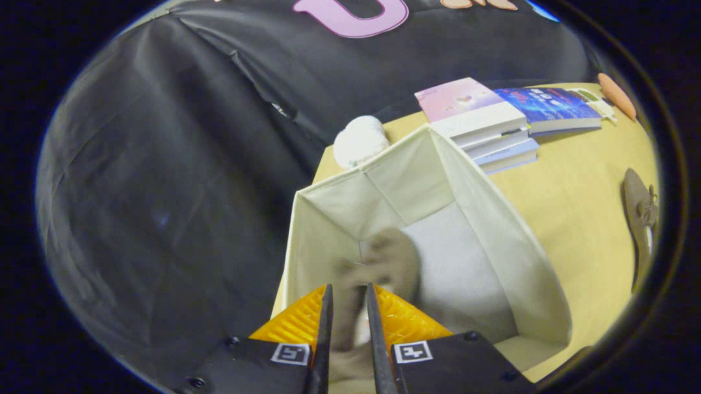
* **distance camera to pixel x=468, y=112 (centimeters):** 31.0
* **distance from camera to pixel x=305, y=307 (centimeters):** 10.2
* **dist pixel x=238, y=106 to pixel x=514, y=162 (centimeters):** 77.7
* **pixel x=207, y=228 observed depth (centimeters):** 46.0
